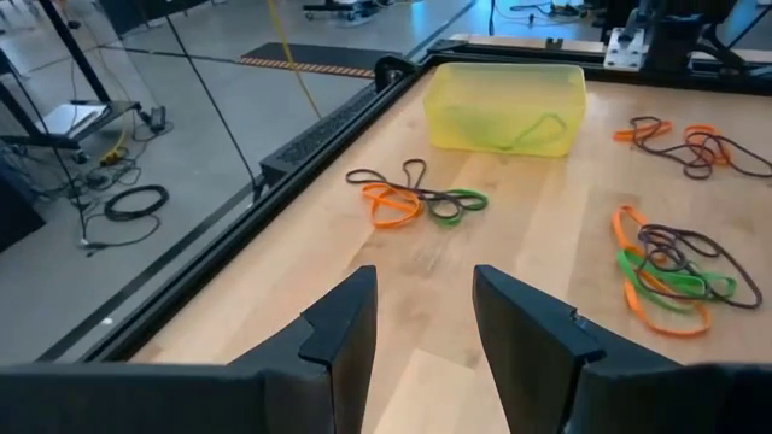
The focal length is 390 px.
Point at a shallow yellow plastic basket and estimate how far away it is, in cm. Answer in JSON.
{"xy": [502, 107], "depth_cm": 44.8}
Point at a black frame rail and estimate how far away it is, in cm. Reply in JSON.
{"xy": [129, 335], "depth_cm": 31.6}
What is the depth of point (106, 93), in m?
2.591
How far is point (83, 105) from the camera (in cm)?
252.2
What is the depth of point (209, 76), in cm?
320.6
